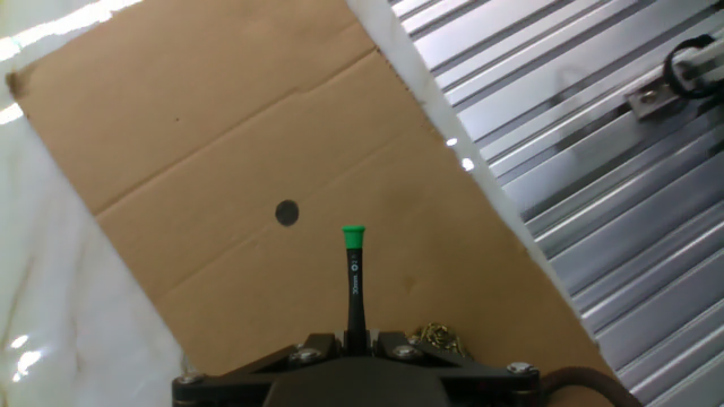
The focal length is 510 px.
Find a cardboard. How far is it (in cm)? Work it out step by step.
Pixel: (226, 136)
Endpoints: (171, 328), (441, 135)
Span in the image = √((441 − 171)² + (328 − 135)²) = 332 px
Real span ≈ 28.8 cm
Depth = focal length × real span / span in the image = 510 × 28.8 / 332 = 44.2 cm
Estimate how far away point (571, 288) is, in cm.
47.0
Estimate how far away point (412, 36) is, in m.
0.485
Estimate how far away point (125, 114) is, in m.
0.445
